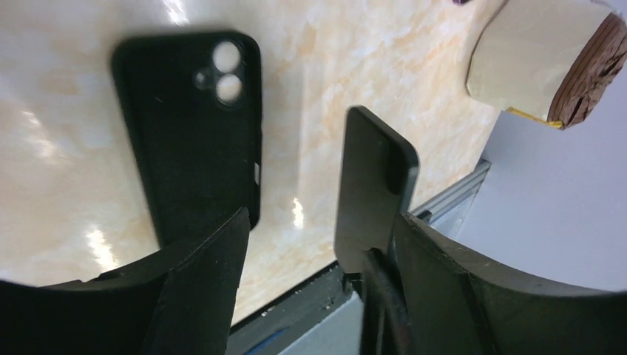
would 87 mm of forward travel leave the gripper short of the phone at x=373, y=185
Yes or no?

No.

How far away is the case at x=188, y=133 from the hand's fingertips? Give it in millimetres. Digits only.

94

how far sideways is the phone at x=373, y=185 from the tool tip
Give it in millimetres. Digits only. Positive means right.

33

